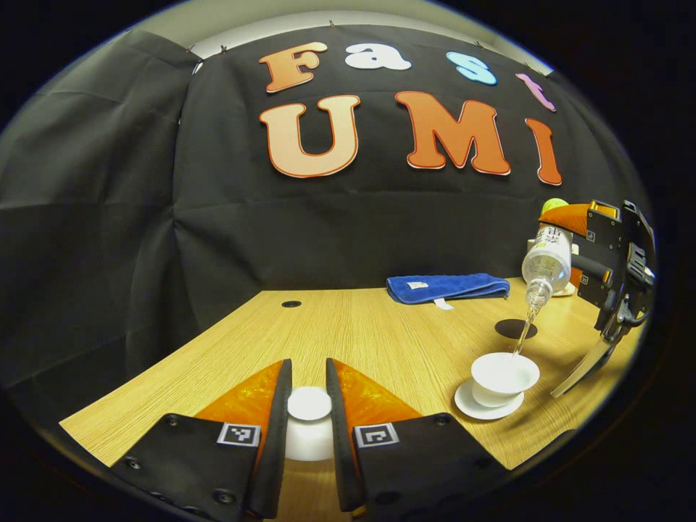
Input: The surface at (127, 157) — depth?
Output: 13.8 in
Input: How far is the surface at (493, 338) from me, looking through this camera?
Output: 14.3 in
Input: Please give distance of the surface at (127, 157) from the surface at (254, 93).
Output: 20.0 in
